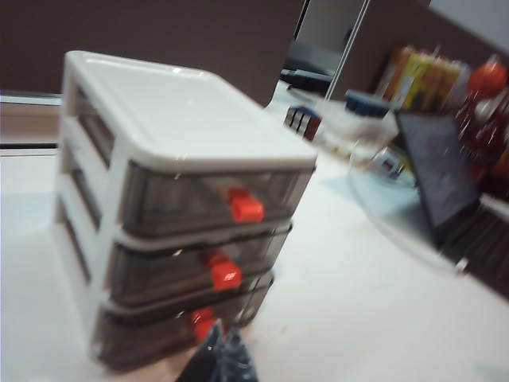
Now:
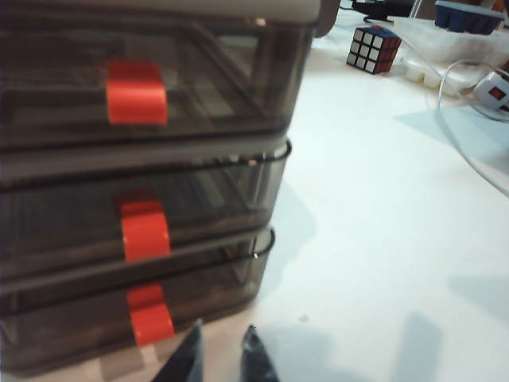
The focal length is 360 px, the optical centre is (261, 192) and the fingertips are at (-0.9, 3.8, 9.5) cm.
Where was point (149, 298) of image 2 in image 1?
[205, 315]
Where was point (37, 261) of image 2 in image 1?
[157, 293]
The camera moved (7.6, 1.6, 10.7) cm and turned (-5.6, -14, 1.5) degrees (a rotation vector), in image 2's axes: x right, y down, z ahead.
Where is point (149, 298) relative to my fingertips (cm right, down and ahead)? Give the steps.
Same point in image 1: (205, 315)
Lens distortion: small
Without the rotation = (205, 315) rotated by (5.6, 14, -1.5) degrees = (297, 276)
Parallax in x = 297 - 149 = 148 px
Pixels from centre = 297 - 261 = 36 px
Depth = (focal length · move right - pixels from centre · move ahead) / parallax = (360 · 7.6 - 36 · 10.7) / 148 = (2736 - 385.2) / 148 = 2350.8 / 148 = 15.9 cm
Right of the camera = (x - centre x) · depth / focal length = (149 - 261) · 15.9 / 360 = -4.9 cm
Down from the camera = (y - centre y) · depth / focal length = (298 - 192) · 15.9 / 360 = 4.7 cm
Offset = (right, down, depth) - fingertips = (-4.9, 4.7, 15.9) - (-0.9, 3.8, 9.5) = (-4.0, 0.9, 6.4) cm
Is that point where the fingertips would close? no
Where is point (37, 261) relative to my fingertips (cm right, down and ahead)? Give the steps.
Same point in image 1: (157, 293)
Lens distortion: small
Without the rotation = (157, 293) rotated by (5.6, 14, -1.5) degrees = (251, 254)
Parallax in x = 251 - 37 = 214 px
Pixels from centre = 251 - 261 = -10 px
Depth = (focal length · move right - pixels from centre · move ahead) / parallax = (360 · 7.6 - (-10) · 10.7) / 214 = (2736 - (-107)) / 214 = 2843 / 214 = 13.3 cm
Right of the camera = (x - centre x) · depth / focal length = (37 - 261) · 13.3 / 360 = -8.3 cm
Down from the camera = (y - centre y) · depth / focal length = (261 - 192) · 13.3 / 360 = 2.5 cm
Offset = (right, down, depth) - fingertips = (-8.3, 2.5, 13.3) - (-0.9, 3.8, 9.5) = (-7.4, -1.3, 3.8) cm
Is that point where the fingertips would close? no
